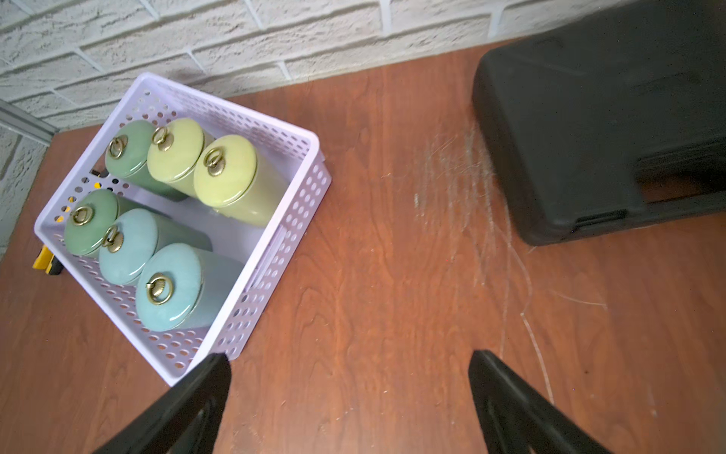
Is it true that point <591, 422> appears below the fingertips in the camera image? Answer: Yes
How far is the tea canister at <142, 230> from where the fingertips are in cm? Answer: Approximately 29.5 centimetres
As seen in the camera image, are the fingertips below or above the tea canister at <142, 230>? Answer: Below
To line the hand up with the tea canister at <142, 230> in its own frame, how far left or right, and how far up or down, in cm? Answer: 23.1 centimetres left, 4.2 centimetres down
